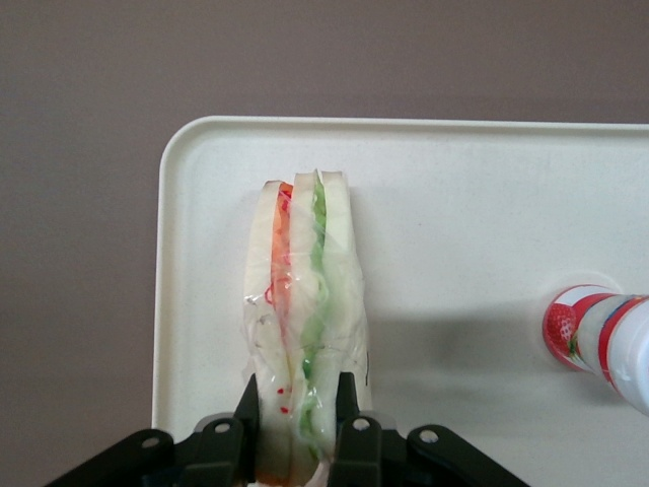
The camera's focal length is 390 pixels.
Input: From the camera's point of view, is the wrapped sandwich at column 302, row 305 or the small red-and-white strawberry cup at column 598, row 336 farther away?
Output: small red-and-white strawberry cup
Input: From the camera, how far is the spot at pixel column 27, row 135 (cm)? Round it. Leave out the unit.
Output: 25
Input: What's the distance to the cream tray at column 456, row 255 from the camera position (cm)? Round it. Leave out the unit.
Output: 24
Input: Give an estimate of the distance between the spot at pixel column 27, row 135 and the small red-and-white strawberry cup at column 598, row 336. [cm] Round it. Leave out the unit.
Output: 35
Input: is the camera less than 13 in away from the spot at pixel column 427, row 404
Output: yes
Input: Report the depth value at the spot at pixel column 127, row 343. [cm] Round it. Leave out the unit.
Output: 25
